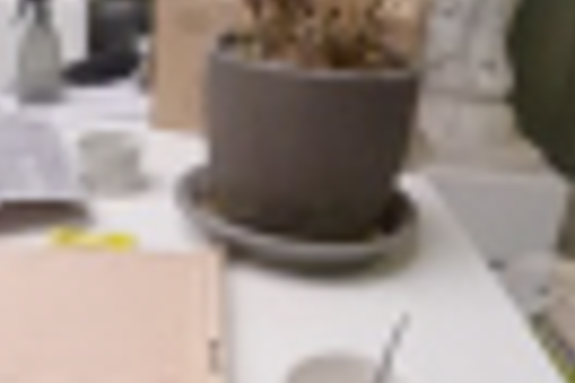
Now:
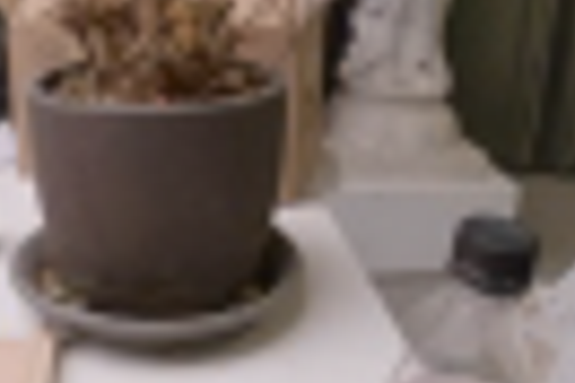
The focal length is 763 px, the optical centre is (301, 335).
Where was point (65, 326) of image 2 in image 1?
[228, 245]
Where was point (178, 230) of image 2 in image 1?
[333, 174]
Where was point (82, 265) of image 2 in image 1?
[246, 197]
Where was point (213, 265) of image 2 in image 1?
[358, 206]
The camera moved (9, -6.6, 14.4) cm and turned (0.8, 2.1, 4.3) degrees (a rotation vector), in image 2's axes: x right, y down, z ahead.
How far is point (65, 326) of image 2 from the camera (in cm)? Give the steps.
Same point in image 1: (228, 245)
Lens distortion: too large to triangulate
Depth ≈ 61.9 cm
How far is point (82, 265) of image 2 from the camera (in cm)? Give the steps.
Same point in image 1: (246, 197)
Lens distortion: too large to triangulate
Depth ≈ 61.3 cm
